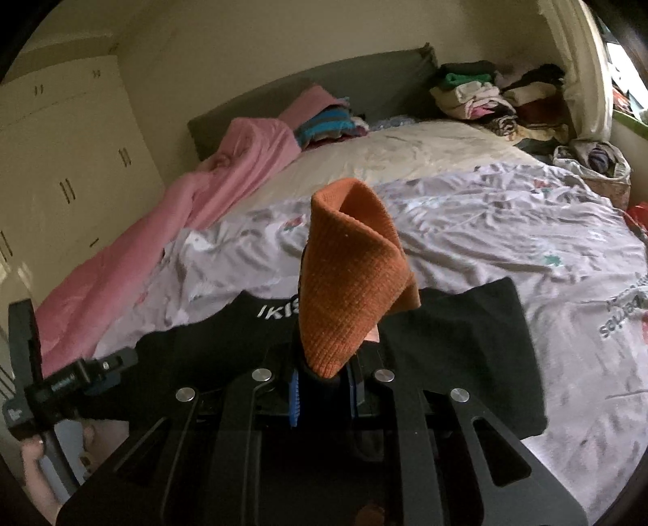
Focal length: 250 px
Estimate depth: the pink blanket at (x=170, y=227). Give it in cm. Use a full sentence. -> The z-distance from the camera to the pink blanket at (x=170, y=227) is 68.7 cm.
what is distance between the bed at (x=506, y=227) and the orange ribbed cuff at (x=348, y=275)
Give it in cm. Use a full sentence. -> Measured point to point, the bed at (x=506, y=227) and the orange ribbed cuff at (x=348, y=275) are 38.8 cm apart.
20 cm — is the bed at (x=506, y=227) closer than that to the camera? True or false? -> False
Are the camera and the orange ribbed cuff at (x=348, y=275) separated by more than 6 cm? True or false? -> True
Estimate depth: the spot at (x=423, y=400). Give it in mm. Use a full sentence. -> In camera coordinates, the spot at (x=423, y=400) has a depth of 65 mm.
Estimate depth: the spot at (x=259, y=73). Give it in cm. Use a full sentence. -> The camera is separated from the spot at (x=259, y=73) by 162.2 cm.
